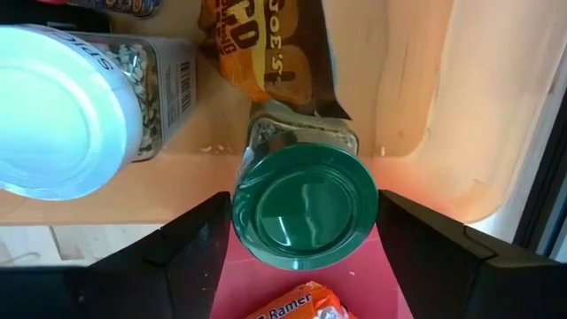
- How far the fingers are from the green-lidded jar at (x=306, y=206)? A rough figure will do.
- Around 2 cm
